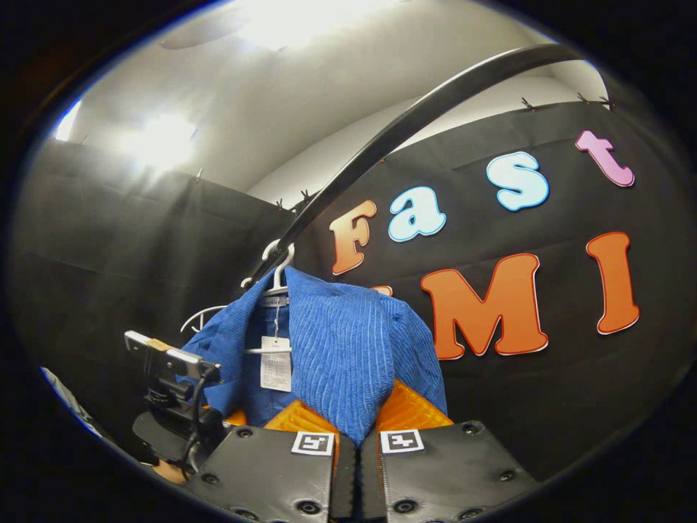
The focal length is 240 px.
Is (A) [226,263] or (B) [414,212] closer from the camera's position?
(B) [414,212]

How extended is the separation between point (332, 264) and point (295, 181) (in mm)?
1418

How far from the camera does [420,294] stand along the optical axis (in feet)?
2.444

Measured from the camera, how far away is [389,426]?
0.233ft

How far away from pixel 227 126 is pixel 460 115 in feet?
7.836

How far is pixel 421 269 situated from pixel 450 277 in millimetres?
115

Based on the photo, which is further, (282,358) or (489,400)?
(489,400)

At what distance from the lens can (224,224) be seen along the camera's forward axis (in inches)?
43.62

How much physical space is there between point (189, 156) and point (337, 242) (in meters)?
2.828

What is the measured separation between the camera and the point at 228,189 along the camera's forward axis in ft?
3.934

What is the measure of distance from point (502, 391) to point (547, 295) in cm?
34.2

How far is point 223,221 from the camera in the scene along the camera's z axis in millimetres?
1108

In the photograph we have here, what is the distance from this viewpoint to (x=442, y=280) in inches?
27.81

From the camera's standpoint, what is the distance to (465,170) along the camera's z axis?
75.1 centimetres

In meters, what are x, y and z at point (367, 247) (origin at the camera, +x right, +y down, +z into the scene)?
(0.081, -0.068, 0.974)

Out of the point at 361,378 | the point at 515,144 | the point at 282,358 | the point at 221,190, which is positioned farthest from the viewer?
the point at 221,190

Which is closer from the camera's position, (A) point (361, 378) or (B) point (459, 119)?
(A) point (361, 378)

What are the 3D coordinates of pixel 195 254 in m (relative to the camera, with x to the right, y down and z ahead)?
(-0.730, -0.042, 0.938)

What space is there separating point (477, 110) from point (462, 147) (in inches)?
19.45

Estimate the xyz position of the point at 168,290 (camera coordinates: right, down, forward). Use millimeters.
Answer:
(-782, 138, 782)

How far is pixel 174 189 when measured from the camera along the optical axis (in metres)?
0.924

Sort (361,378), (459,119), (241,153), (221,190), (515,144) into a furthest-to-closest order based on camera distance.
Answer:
(241,153) → (221,190) → (459,119) → (515,144) → (361,378)

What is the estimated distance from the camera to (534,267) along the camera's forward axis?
50.9 centimetres
